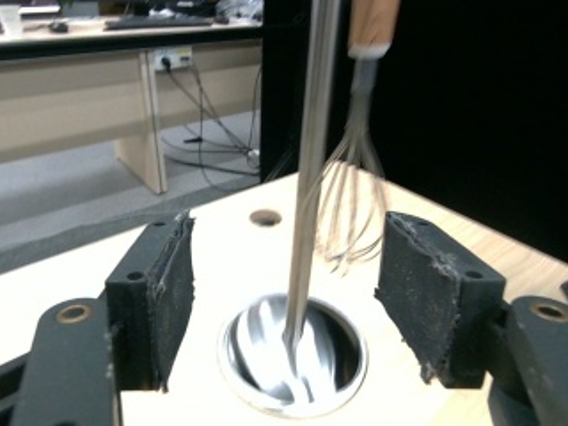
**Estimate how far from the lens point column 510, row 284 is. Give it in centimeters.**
About 50.0 cm

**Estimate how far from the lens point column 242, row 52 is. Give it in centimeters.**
About 174.2 cm

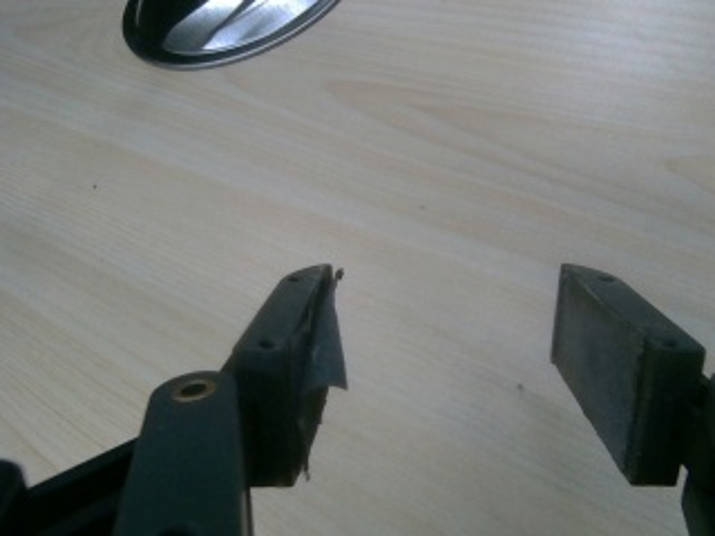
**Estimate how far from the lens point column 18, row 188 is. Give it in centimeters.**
About 25.7 cm

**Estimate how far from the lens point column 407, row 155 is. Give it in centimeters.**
About 19.4 cm

